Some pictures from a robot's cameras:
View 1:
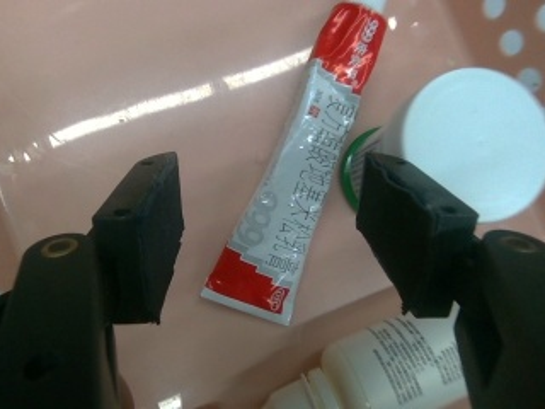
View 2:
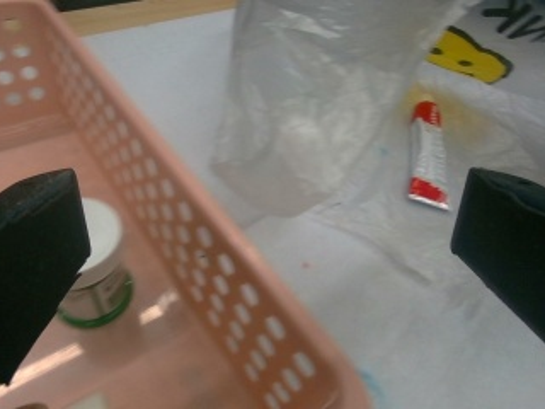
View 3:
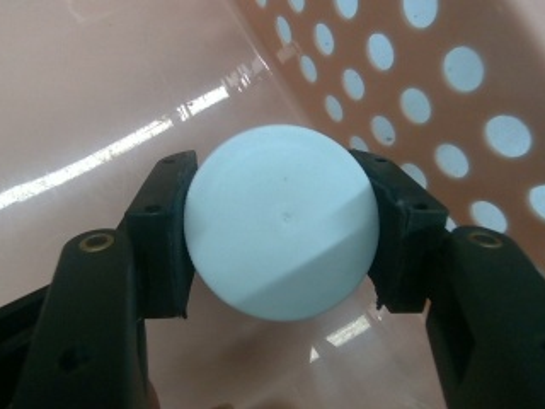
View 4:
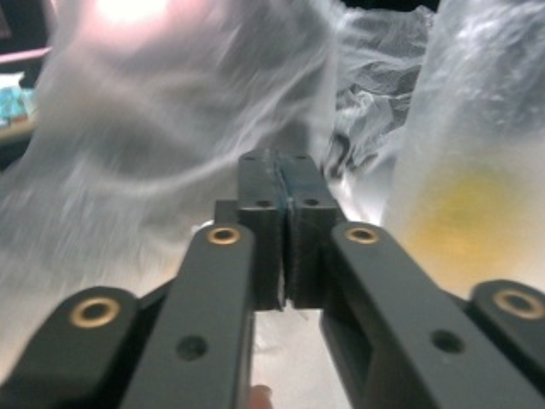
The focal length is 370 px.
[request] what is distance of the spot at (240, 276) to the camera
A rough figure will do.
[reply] 7 cm
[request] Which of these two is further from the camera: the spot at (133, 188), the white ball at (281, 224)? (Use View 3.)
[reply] the spot at (133, 188)
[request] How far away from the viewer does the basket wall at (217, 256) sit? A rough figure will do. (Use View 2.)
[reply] 14 cm
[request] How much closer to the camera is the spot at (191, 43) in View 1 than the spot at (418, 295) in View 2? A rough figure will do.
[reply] 8 cm
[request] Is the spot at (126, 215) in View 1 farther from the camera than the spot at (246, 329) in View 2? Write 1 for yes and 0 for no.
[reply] 0
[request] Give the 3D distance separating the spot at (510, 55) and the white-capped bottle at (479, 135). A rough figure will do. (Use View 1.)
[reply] 7 cm
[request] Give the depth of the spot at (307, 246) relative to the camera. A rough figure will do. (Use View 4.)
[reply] 9 cm
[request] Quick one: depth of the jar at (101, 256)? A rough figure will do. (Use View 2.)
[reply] 15 cm
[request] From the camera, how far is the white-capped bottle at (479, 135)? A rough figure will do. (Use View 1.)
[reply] 10 cm
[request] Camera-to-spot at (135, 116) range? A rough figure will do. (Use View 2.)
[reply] 16 cm
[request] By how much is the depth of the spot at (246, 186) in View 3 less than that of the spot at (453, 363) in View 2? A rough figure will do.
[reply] 14 cm
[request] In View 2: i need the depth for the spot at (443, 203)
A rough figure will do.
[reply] 28 cm
